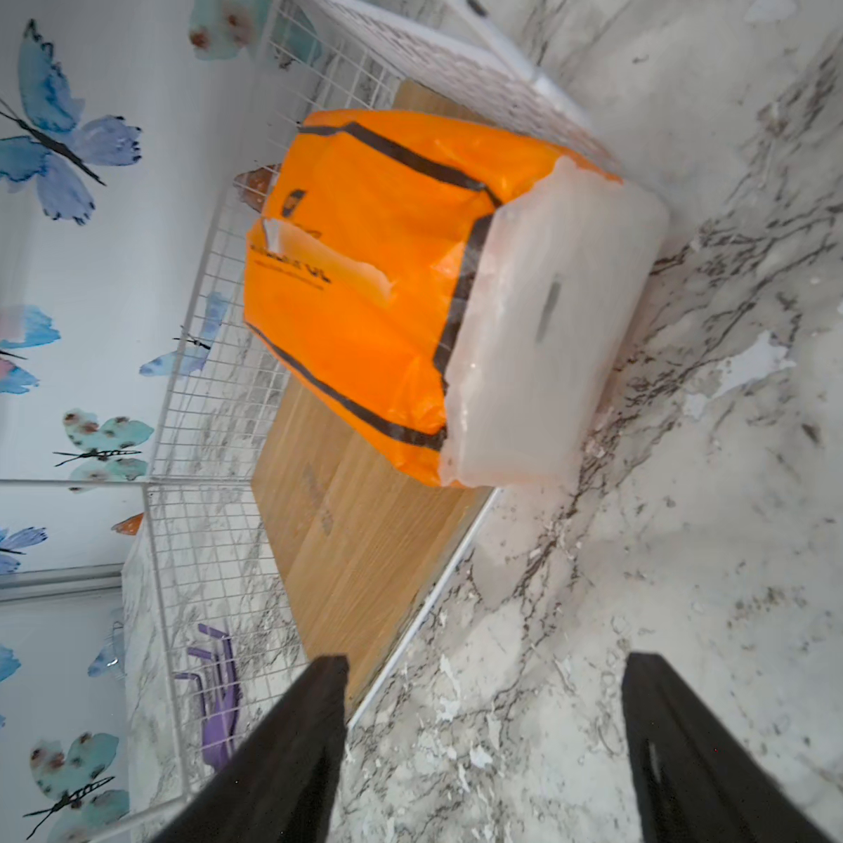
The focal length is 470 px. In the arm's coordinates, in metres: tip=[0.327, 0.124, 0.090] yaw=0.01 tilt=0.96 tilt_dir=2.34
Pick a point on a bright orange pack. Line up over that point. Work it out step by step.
Bright orange pack: at (392, 188)
Where the gripper would land: (657, 620)
Gap right in the image ≈ -0.032 m
Gap up in the image ≈ 0.117 m
Image right, in the arm's axes = (cos(yaw), sin(yaw)) = (cos(0.01), sin(0.01)) = (1.000, 0.010)
Image up, in the arm's axes = (-sin(yaw), cos(yaw)) = (-0.010, 1.000)
Move = gap right × image right + gap up × image up = -0.032 × (1.000, 0.010) + 0.117 × (-0.010, 1.000) = (-0.033, 0.117) m
Target = tip + move = (0.327, 0.124) + (-0.033, 0.117) = (0.294, 0.241) m
Length of the move = √((-0.033)² + 0.117²) = 0.122 m
Lined up already (within 0.02 m)? 0.122 ≥ 0.02, so no
